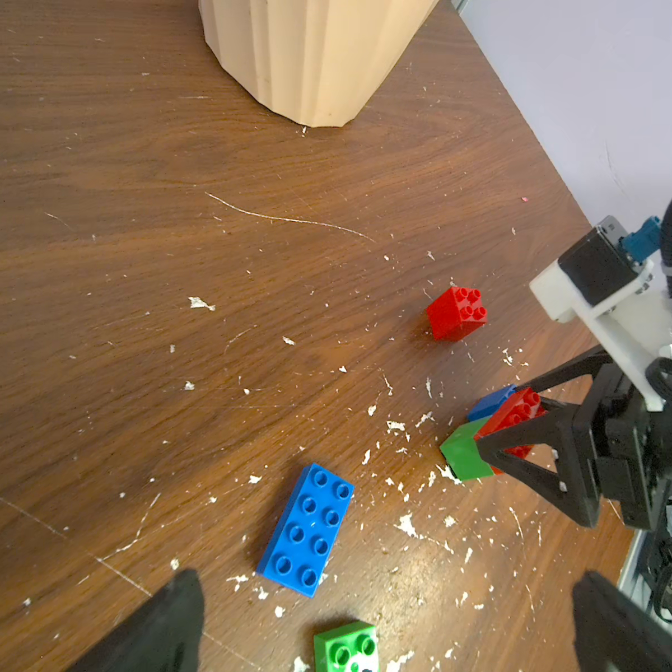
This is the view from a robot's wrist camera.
How should the green brick near (344, 647) be displaced, using the camera's left/right, up/down and forward/back directions, so that it sits where the beige flower pot near (311, 54) is?
A: right by 33 mm, then down by 362 mm, then forward by 76 mm B: left by 33 mm, then down by 362 mm, then forward by 76 mm C: left by 33 mm, then up by 362 mm, then forward by 76 mm D: right by 33 mm, then up by 362 mm, then forward by 76 mm
C
Hey, can you tell me if the long blue brick near (303, 540) is narrower than 10 mm?
A: No B: Yes
A
To be placed on the long blue brick near (303, 540), does the green brick near (344, 647) have to go down or up in the frame?
A: down B: up
B
